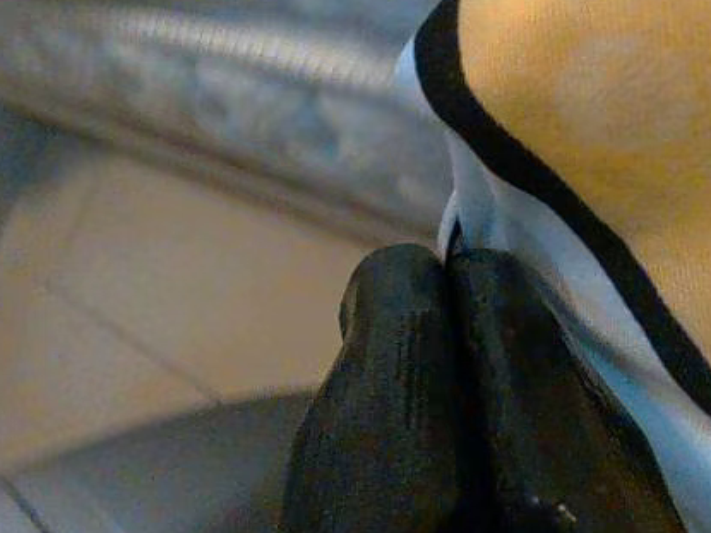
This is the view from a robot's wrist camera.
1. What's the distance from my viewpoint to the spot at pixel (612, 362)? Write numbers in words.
four inches
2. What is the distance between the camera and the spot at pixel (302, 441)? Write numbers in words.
three inches
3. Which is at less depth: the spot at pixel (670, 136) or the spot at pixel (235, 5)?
the spot at pixel (670, 136)
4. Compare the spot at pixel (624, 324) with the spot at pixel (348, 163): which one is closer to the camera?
the spot at pixel (624, 324)
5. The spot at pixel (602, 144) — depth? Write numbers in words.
three inches
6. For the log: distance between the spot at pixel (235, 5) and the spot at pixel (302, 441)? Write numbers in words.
seven inches
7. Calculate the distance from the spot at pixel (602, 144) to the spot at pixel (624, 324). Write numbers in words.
one inch
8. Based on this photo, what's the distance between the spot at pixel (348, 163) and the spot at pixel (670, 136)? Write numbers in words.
ten inches
